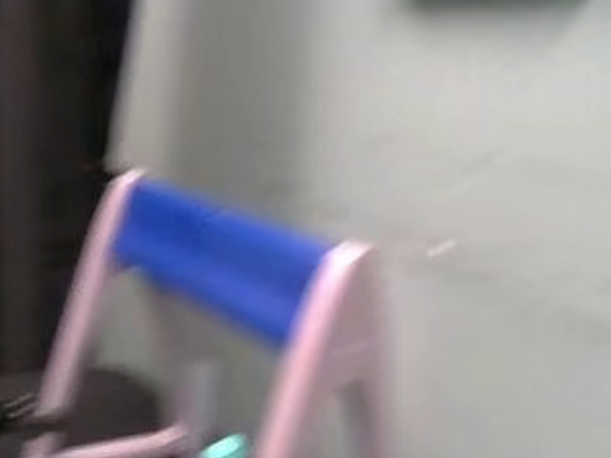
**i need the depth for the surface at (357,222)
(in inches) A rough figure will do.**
About 39 in.

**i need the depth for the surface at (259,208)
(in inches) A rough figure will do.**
About 46 in.

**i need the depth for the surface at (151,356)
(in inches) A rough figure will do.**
About 56 in.

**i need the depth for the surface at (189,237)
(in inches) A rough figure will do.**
About 22 in.

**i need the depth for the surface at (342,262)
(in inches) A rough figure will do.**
About 17 in.

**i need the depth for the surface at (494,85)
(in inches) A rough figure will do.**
About 32 in.

